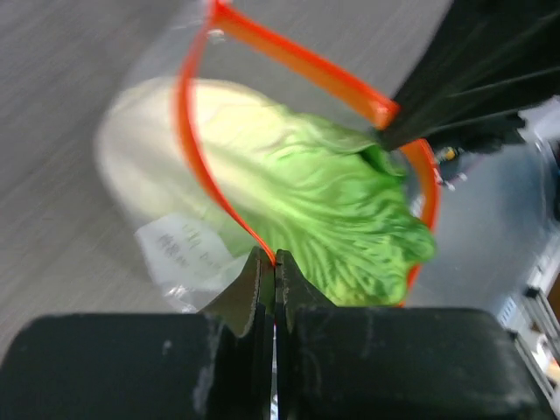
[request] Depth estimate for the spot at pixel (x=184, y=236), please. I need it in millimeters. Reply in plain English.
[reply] The distance from the camera to the spot at pixel (x=184, y=236) is 148 mm.
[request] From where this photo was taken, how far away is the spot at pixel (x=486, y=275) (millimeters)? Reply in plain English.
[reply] Measured from the camera, the spot at pixel (x=486, y=275) is 666 mm away.
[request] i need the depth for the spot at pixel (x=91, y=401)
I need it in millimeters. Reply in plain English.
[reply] The distance between the lens and the spot at pixel (x=91, y=401) is 29 mm.
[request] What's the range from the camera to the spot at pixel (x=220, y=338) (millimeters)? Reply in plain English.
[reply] The spot at pixel (x=220, y=338) is at a depth of 35 mm.
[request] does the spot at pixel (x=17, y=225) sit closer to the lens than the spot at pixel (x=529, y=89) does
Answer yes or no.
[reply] No
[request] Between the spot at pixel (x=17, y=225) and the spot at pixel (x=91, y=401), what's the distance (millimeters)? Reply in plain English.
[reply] Measured in 3D, the distance from the spot at pixel (x=17, y=225) to the spot at pixel (x=91, y=401) is 342 mm.
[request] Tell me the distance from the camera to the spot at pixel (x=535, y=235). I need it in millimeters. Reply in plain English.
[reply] The camera depth at the spot at pixel (x=535, y=235) is 749 mm.
